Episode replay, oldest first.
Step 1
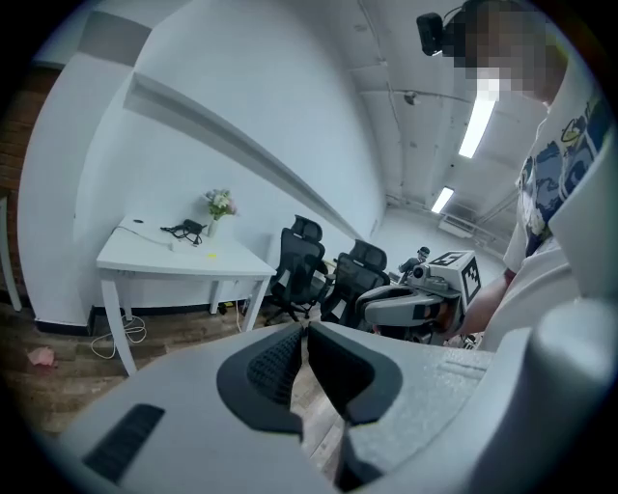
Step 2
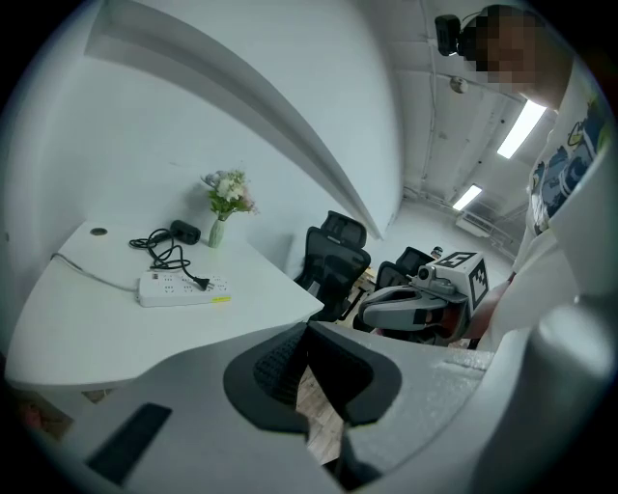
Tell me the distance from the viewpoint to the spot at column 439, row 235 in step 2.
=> approximately 342.4 centimetres
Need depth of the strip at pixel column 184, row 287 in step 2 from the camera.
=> approximately 27.0 centimetres
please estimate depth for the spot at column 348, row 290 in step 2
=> approximately 102.5 centimetres
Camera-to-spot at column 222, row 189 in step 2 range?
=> approximately 45.6 centimetres
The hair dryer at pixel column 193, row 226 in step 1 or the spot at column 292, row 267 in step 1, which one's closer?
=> the hair dryer at pixel column 193, row 226 in step 1
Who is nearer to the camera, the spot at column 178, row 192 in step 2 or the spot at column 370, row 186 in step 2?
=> the spot at column 178, row 192 in step 2
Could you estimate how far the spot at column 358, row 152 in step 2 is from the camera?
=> approximately 111.3 centimetres
